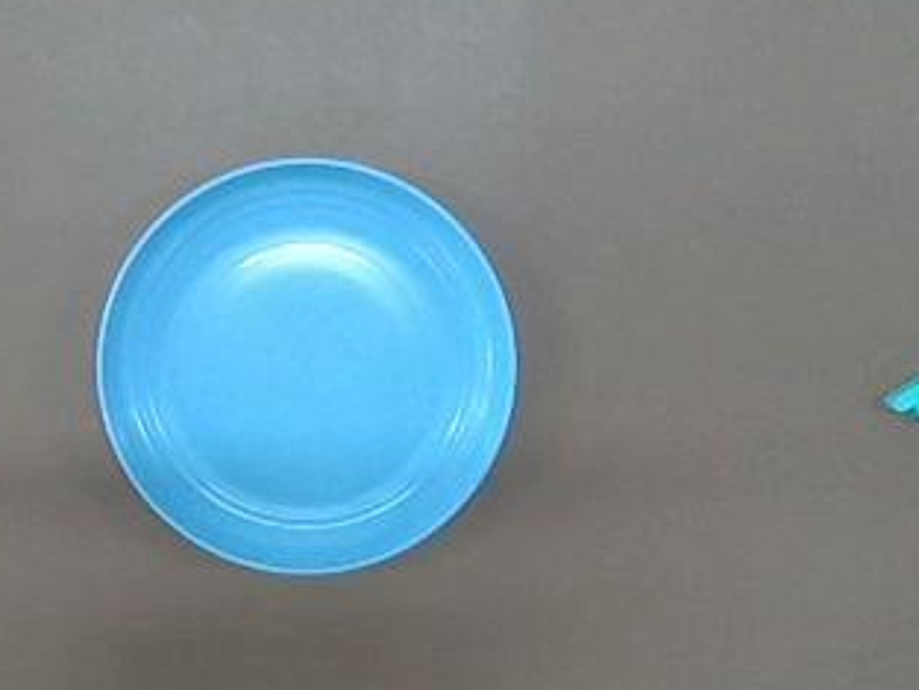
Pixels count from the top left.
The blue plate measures 8 inches across.
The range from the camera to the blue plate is 22 inches.
